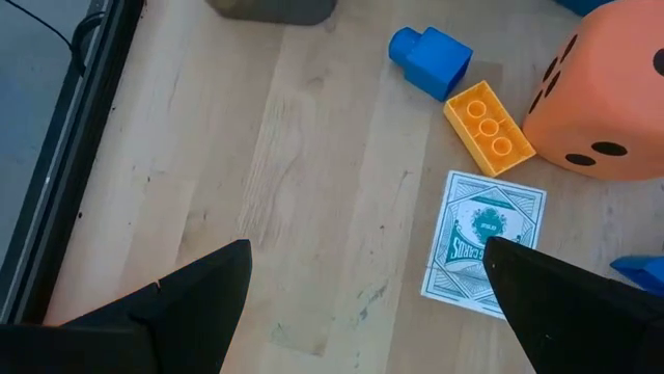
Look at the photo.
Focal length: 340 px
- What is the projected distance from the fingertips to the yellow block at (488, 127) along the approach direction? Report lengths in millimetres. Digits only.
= 146
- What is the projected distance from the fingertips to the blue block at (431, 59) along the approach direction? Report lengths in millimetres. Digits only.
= 165
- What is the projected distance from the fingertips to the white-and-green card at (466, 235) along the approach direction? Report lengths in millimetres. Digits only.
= 109
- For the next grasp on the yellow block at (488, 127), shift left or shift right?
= right
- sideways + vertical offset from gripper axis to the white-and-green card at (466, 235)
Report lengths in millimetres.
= right: 80 and down: 52
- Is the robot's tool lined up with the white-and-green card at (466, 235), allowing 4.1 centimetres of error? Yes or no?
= no
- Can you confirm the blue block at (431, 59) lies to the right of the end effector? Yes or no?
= yes
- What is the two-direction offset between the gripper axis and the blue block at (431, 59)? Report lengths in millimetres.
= right: 59 and up: 62
